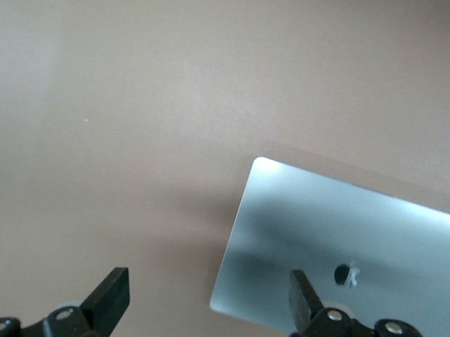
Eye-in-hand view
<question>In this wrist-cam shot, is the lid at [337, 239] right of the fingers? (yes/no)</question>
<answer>yes</answer>
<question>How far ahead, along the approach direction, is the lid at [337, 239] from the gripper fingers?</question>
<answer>176 mm along the approach axis.</answer>
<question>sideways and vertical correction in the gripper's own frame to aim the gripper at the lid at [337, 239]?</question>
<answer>It's 150 mm to the right and 39 mm down.</answer>
